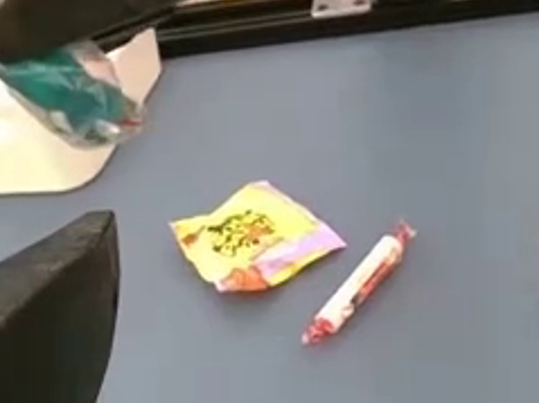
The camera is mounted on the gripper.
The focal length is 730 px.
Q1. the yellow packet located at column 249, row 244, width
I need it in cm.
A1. approximately 7.2 cm

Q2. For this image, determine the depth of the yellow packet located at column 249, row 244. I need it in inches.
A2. approximately 16.0 in

